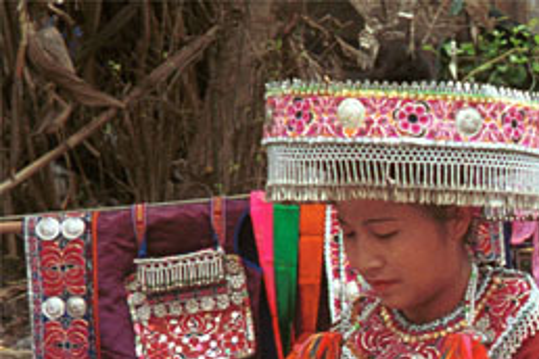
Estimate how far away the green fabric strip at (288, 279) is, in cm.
792.2
